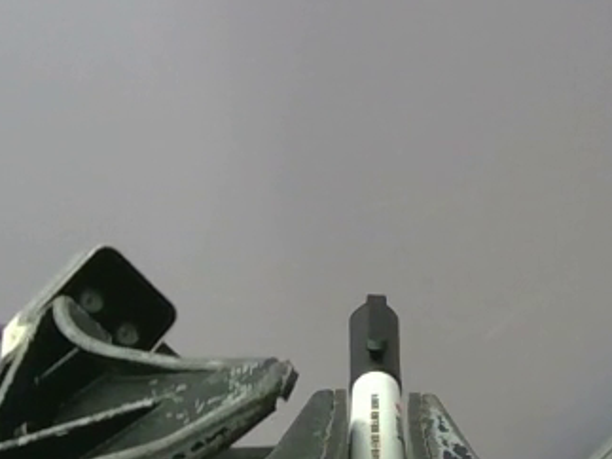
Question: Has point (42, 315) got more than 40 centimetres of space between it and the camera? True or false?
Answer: False

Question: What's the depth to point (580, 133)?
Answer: About 0.662 metres

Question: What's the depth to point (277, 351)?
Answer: About 0.619 metres

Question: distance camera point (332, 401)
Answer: About 0.133 metres

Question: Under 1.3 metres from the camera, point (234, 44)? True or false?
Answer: True

